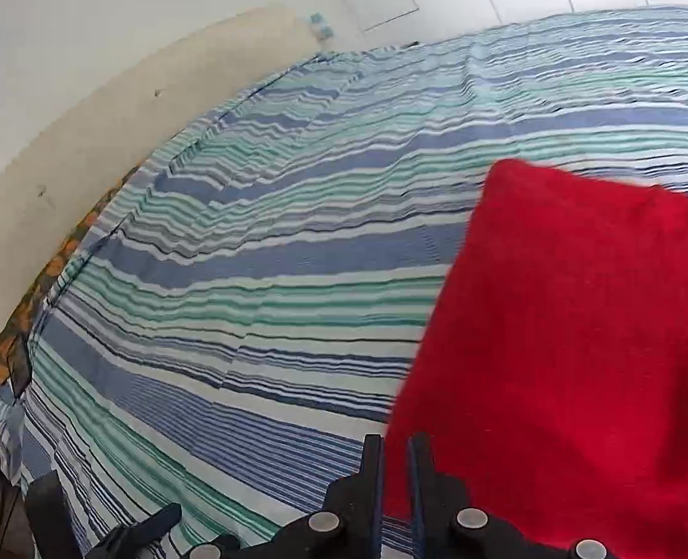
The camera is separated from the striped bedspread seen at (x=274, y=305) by 36.7 centimetres.
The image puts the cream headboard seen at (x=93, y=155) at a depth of 78.5 centimetres.
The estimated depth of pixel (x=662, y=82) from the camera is 31.6 centimetres.
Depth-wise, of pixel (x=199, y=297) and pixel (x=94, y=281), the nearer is pixel (x=199, y=297).
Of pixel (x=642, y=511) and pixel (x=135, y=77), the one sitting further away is pixel (x=135, y=77).
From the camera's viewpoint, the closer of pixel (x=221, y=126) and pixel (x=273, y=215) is pixel (x=273, y=215).
